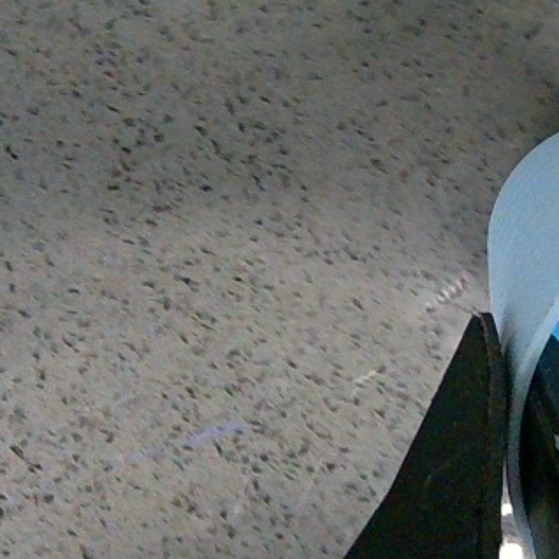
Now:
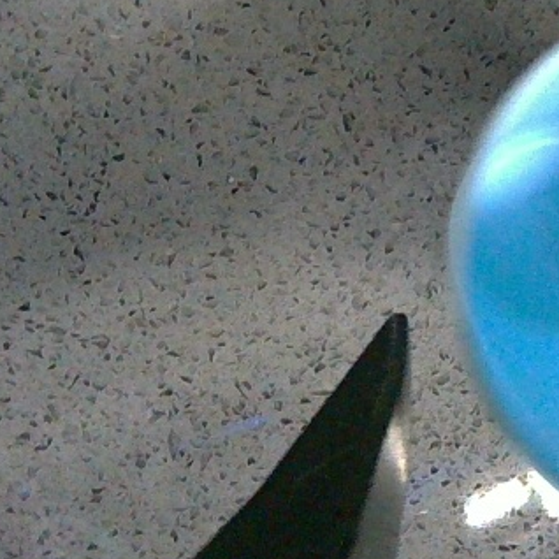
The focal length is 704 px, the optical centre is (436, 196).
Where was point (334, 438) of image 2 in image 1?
on the gripper
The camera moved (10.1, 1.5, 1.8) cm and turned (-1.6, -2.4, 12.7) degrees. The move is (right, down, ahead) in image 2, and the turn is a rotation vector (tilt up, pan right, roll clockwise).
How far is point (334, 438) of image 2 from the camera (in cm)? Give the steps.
Match in image 1: it moves with the camera, so can't triangulate
Estimated depth ≈ 7.4 cm
